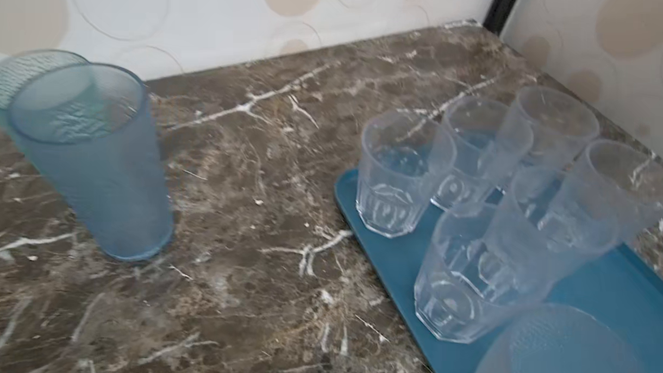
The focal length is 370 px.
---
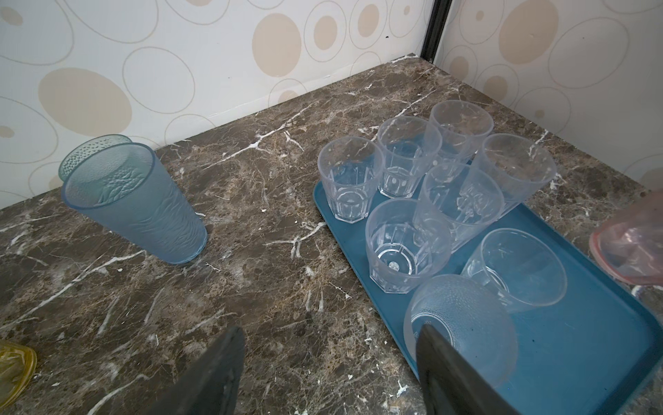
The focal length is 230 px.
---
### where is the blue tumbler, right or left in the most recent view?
left

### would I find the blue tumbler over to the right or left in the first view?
left

